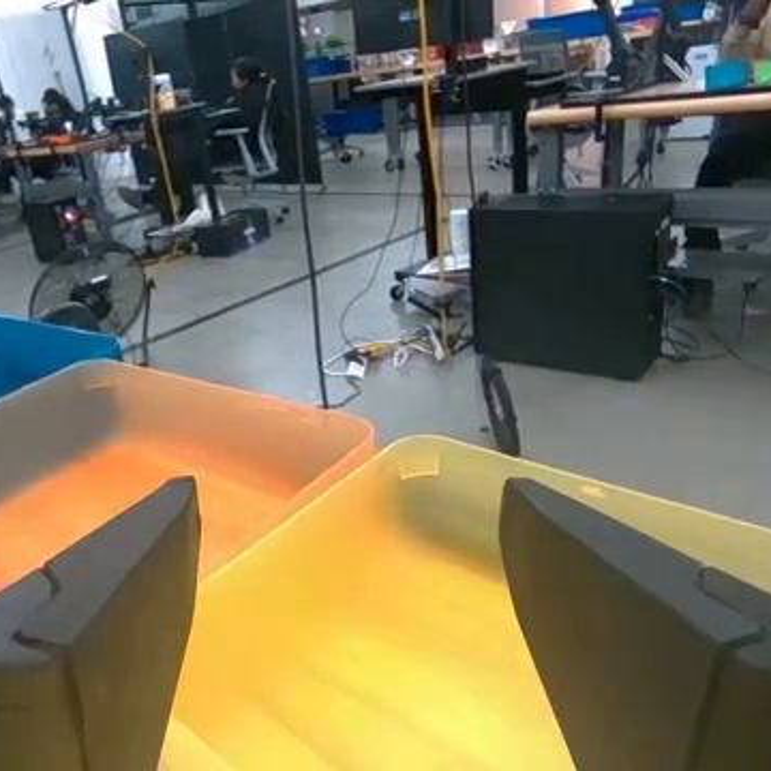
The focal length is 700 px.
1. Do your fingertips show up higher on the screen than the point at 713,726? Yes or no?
yes
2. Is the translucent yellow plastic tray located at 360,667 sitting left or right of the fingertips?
right
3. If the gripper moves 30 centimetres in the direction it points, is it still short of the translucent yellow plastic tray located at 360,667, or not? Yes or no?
no
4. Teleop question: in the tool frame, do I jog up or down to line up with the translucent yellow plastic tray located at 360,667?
down
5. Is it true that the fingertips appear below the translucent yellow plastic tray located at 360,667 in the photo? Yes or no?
no
